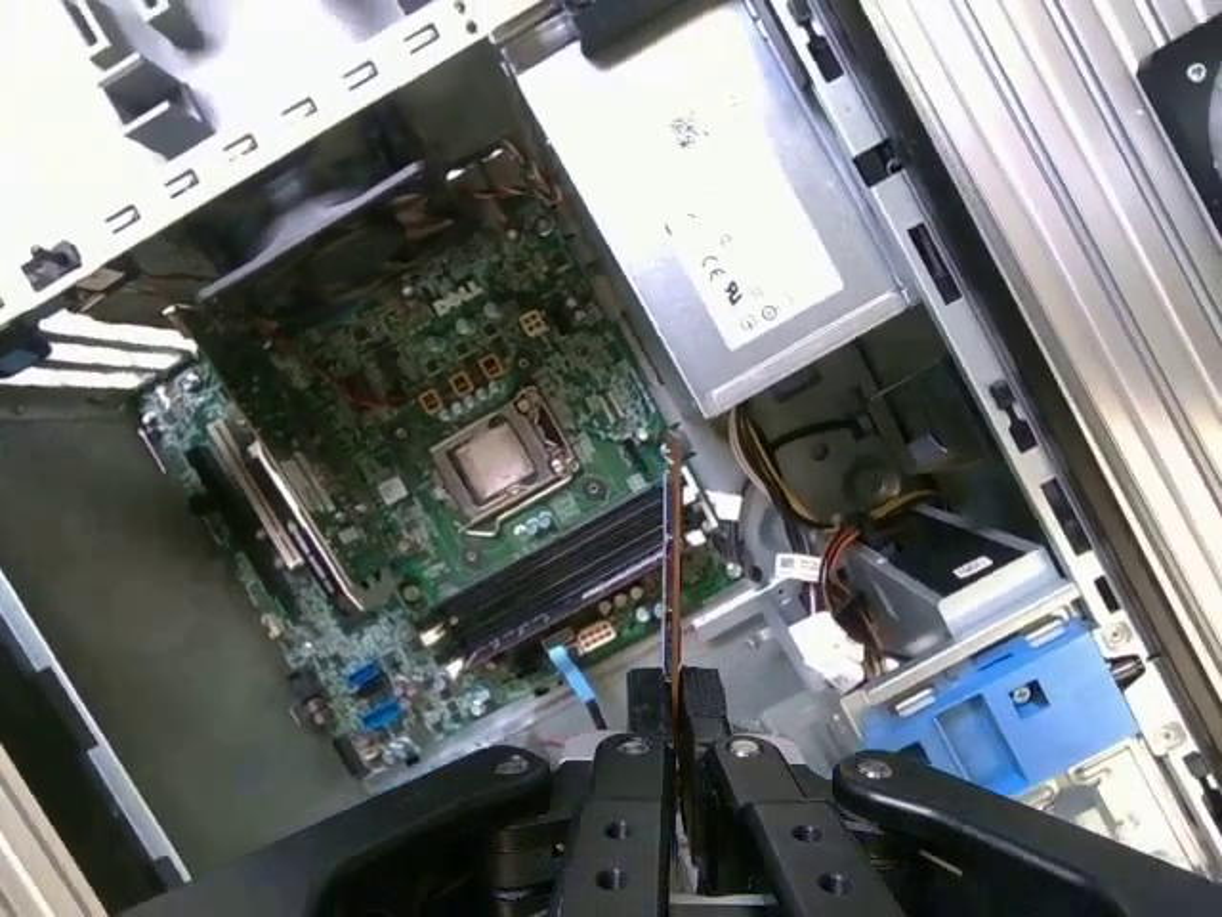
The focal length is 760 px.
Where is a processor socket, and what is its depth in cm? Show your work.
Location: (506, 459)
Edges: (447, 490), (559, 428)
Size in pixels = sqrt((559 - 447)^2 + (490 - 428)^2) = 128 px
Actual size: about 6.8 cm
Depth = focal length * actual size / size in pixels = 760 * 6.8 / 128 = 40.4 cm
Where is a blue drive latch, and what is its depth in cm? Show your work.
Location: (1024, 711)
Edges: (965, 663), (1027, 787)
Size in pixels = sqrt((1027 - 965)^2 + (787 - 663)^2) = 139 px
Actual size: about 4.5 cm
Depth = focal length * actual size / size in pixels = 760 * 4.5 / 139 = 24.6 cm
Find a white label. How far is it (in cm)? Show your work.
Location: (749, 247)
Edges: (680, 113), (788, 320)
Size in pixels = sqrt((788 - 680)^2 + (320 - 113)^2) = 233 px
Actual size: about 7.6 cm
Depth = focal length * actual size / size in pixels = 760 * 7.6 / 233 = 24.8 cm
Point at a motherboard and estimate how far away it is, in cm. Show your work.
Location: (413, 434)
Edges: (234, 570), (632, 354)
Size in pixels = sqrt((632 - 234)^2 + (570 - 354)^2) = 453 px
Actual size: about 24.5 cm
Depth = focal length * actual size / size in pixels = 760 * 24.5 / 453 = 41.1 cm
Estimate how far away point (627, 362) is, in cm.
39.3
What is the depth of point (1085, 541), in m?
0.242
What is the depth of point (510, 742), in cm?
41.2
